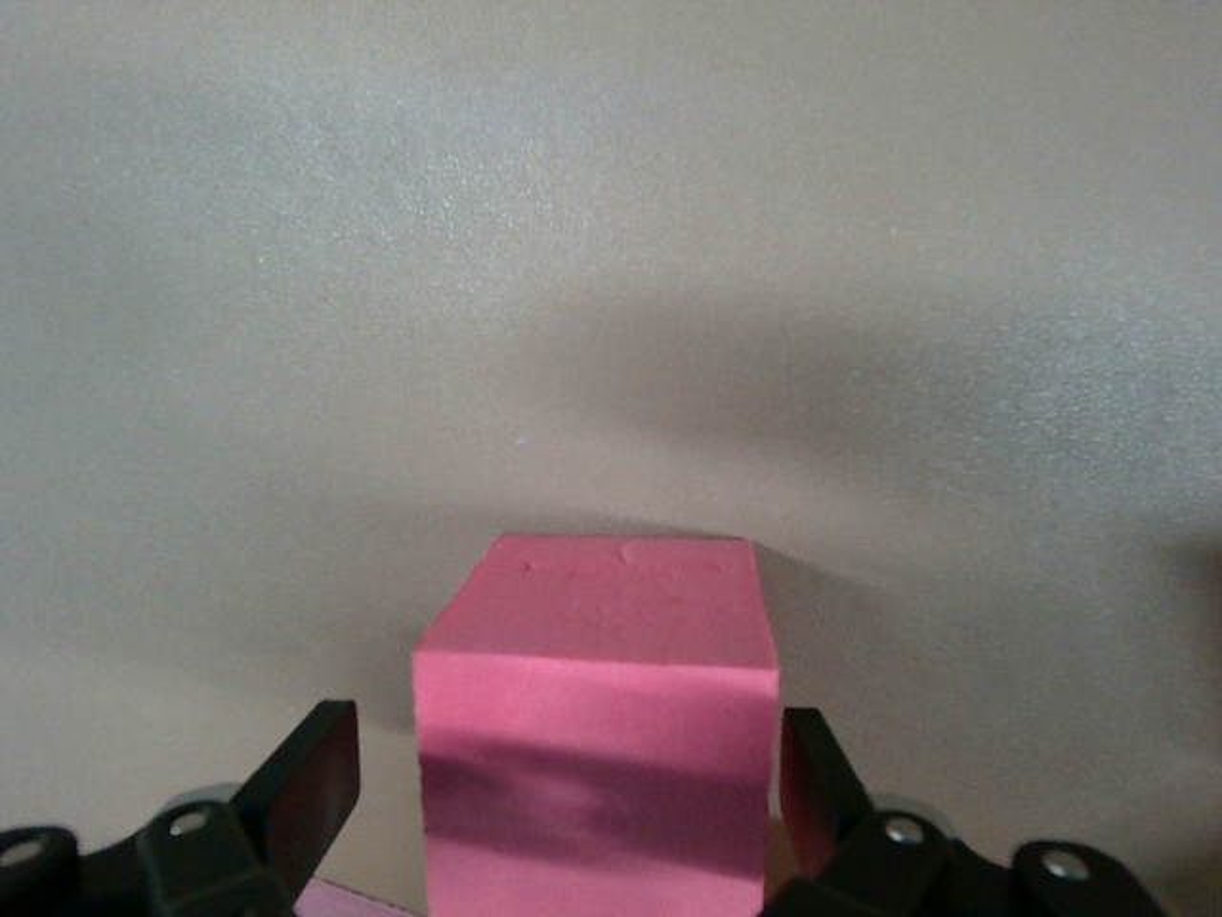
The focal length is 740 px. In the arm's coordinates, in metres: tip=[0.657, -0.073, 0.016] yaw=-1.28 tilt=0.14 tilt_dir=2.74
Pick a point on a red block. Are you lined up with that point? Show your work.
Red block: at (596, 738)
Where the gripper would land: (570, 746)
Offset right in the picture ≈ 0.011 m
Offset up in the picture ≈ 0.027 m
Picture right, in the arm's axes = (cos(yaw), sin(yaw)) = (cos(-1.28), sin(-1.28)) = (0.287, -0.958)
Picture up, in the arm's axes = (-sin(yaw), cos(yaw)) = (0.958, 0.287)
Move = offset right · picture right + offset up · picture up = 0.011 · (0.287, -0.958) + 0.027 · (0.958, 0.287) = (0.029, -0.003) m
New position = tip + move = (0.657, -0.073) + (0.029, -0.003) = (0.686, -0.076) m
Distance to move = √(0.029² + (-0.003)²) = 0.029 m
Lined up (within 0.02 m)? 0.029 ≥ 0.02, so no
